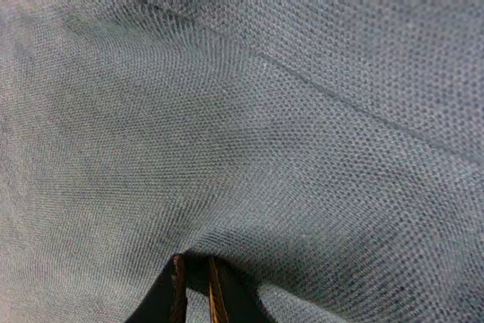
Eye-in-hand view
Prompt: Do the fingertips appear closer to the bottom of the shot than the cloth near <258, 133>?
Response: yes

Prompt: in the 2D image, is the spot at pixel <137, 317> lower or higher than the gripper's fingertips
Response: lower

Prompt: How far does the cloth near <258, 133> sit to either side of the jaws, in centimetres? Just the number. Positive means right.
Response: 1.6

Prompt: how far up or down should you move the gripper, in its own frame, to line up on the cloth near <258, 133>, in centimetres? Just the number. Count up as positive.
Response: 4.4

